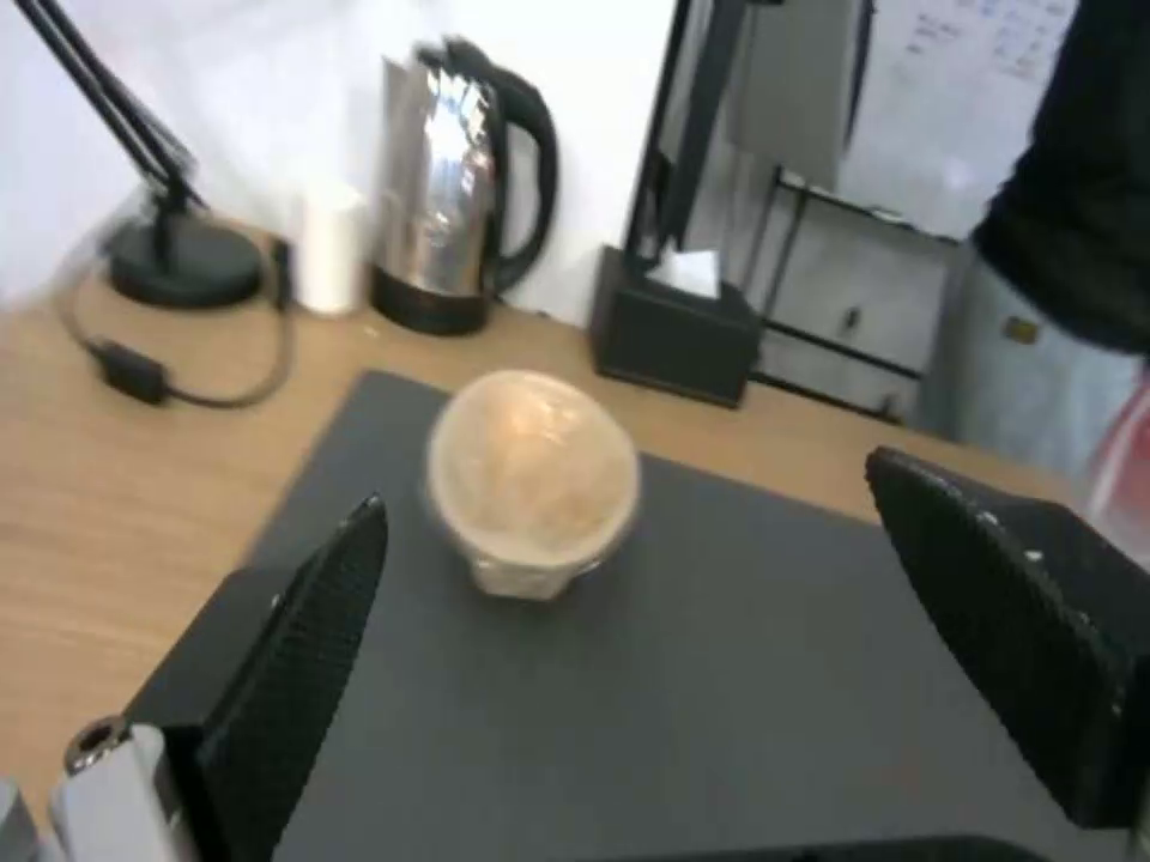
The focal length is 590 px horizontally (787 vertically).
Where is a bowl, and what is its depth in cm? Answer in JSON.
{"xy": [532, 479], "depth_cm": 48.3}
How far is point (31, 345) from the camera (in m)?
0.464
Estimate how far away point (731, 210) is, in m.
2.693
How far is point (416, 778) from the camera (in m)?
0.306
